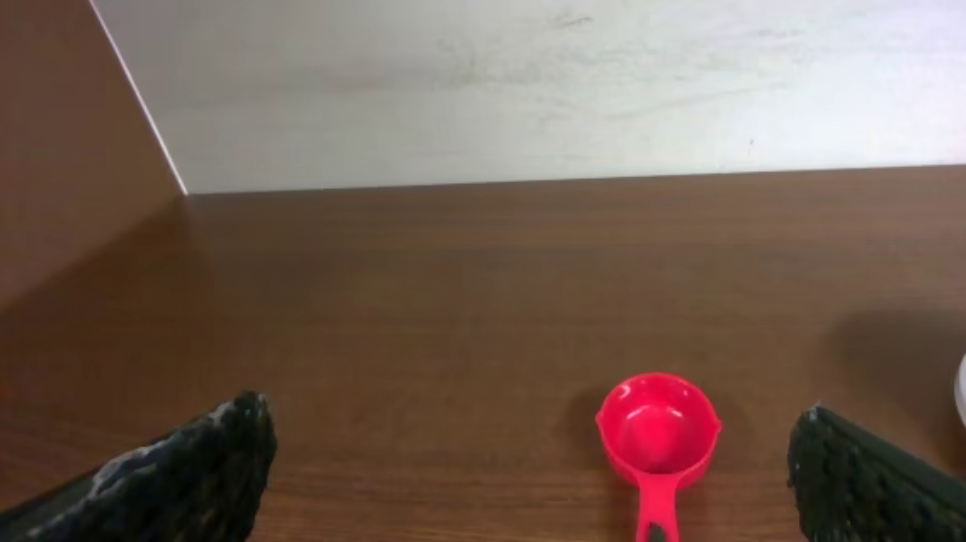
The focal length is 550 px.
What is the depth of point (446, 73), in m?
0.594
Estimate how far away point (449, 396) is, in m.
0.347
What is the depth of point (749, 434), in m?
0.302
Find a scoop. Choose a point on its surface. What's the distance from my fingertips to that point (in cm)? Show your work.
Where the fingertips would meet: at (536, 432), depth ≈ 9.5 cm
Scoop: at (660, 423), depth ≈ 29.6 cm
Forward = object depth - fingertip depth = 29.6 - 9.5 = 20.1 cm
Right of the fingertips ≈ 6.5 cm
Down from the fingertips ≈ 6.7 cm
Distance = √(forward² + right² + down²) = √(20.1² + 6.5² + 6.7²) = 22.2 cm
